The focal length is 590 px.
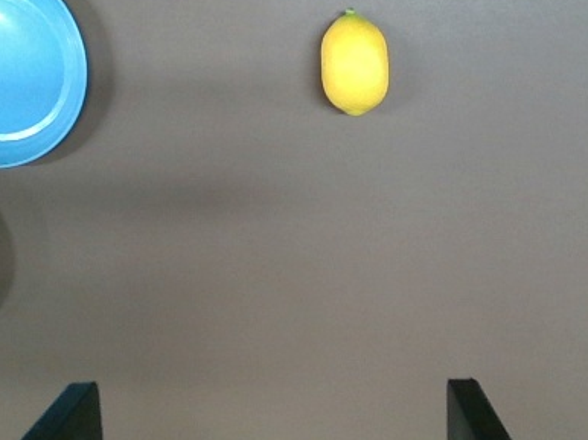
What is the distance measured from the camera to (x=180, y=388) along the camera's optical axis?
66.5 cm

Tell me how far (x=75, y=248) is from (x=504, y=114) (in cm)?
45.1

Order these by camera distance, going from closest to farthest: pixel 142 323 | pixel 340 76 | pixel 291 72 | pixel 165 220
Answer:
pixel 340 76 → pixel 291 72 → pixel 165 220 → pixel 142 323

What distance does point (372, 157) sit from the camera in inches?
22.50

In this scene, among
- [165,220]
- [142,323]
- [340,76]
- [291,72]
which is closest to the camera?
[340,76]

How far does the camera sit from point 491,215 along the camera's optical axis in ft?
1.918

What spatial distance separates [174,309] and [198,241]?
0.083 m

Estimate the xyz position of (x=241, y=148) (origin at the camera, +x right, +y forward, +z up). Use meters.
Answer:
(-0.051, 0.575, 0.070)

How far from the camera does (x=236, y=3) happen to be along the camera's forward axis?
0.530 meters

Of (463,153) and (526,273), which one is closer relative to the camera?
(463,153)

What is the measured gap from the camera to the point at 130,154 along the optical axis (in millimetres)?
582

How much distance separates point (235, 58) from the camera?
547 mm

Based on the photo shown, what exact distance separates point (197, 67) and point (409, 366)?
1.251ft

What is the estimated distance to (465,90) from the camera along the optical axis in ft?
1.790

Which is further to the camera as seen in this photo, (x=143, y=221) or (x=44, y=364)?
(x=44, y=364)

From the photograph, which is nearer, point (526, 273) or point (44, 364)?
point (526, 273)

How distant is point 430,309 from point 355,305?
3.08 inches

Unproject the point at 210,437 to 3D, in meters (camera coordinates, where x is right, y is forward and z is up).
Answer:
(-0.093, 0.684, -0.243)

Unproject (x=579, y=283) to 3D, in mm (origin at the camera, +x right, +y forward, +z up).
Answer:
(296, 604, -66)

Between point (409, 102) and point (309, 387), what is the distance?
0.325 meters

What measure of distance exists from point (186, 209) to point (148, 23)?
0.601ft

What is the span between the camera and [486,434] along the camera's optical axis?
12.2 cm

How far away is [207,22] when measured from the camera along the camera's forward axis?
0.537 meters
